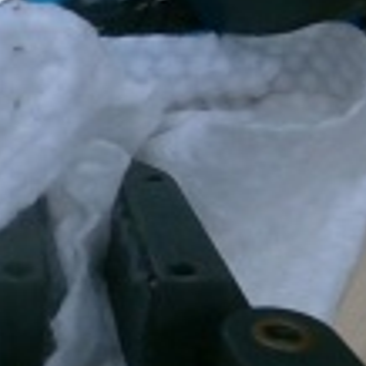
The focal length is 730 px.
**From the camera, how far is the spot at (136, 52)? Roughly is fine.**
4 inches.

**For this image, is the spot at (61, 99) less than 2 inches away from the camera?**
No.

**What is the distance between the camera and the spot at (48, 209)? Roughly is fine.**
3 inches.

**the camera and the spot at (310, 266) more than 9.9 inches apart?**
No.

**how far is it the spot at (310, 266) to the spot at (102, 4)
Roughly is fine.**
2 inches.

**does the camera sit more than 2 inches from the spot at (102, 4)**
Yes.

**Camera distance of the spot at (229, 136)? Roughly is fine.**
4 inches.

